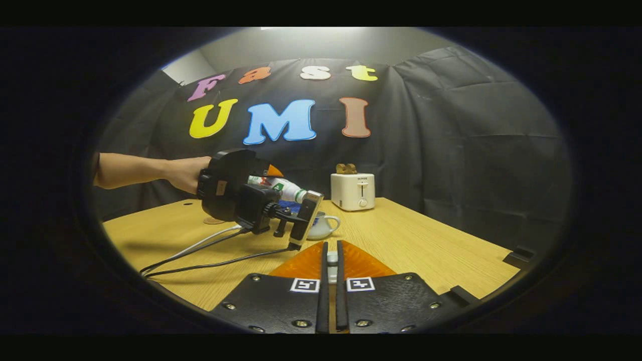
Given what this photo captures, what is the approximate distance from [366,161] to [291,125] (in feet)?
1.396

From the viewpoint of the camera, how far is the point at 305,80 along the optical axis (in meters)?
0.608

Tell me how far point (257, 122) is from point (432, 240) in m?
0.866

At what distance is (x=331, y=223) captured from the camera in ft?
1.429

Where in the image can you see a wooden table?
[411, 240]

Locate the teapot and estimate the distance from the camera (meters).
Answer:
[321,225], 0.341 meters

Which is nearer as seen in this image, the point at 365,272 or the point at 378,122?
the point at 365,272

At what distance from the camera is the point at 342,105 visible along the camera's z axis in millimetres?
661

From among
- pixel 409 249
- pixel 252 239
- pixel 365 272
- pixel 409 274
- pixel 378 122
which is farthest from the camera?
pixel 378 122

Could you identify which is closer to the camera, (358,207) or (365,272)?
(365,272)

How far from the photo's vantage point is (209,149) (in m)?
0.622

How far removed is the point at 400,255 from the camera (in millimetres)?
230

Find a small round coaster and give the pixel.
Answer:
(213, 220)

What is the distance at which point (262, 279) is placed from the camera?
6.8 centimetres

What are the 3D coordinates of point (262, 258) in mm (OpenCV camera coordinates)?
(-108, 138, 237)

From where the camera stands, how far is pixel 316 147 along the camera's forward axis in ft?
2.265

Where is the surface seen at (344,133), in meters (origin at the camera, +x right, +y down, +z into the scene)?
(0.114, -0.330, 0.693)

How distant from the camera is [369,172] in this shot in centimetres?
74.6

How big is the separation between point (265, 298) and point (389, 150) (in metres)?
0.838

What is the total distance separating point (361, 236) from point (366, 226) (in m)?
0.068
